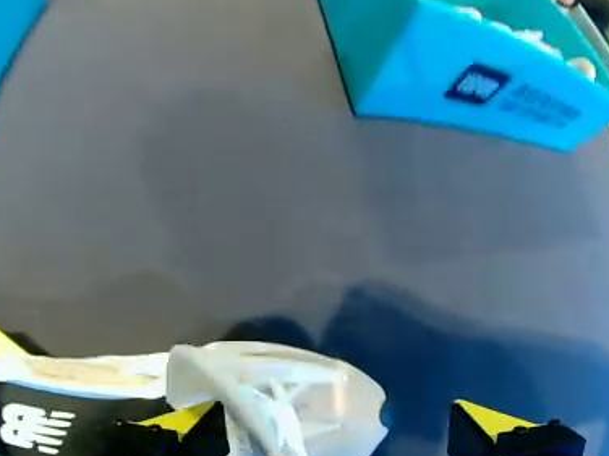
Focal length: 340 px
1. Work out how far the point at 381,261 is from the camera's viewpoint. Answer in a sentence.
It's 0.266 m away.
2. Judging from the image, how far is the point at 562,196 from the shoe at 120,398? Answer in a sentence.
It's about 0.531 m.
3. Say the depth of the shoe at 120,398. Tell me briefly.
Looks like 0.185 m.
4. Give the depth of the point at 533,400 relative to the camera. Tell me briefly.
Depth: 0.248 m.
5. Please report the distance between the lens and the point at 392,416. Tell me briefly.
Close to 0.221 m.
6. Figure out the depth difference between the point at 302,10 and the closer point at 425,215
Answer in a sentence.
That's about 0.079 m.
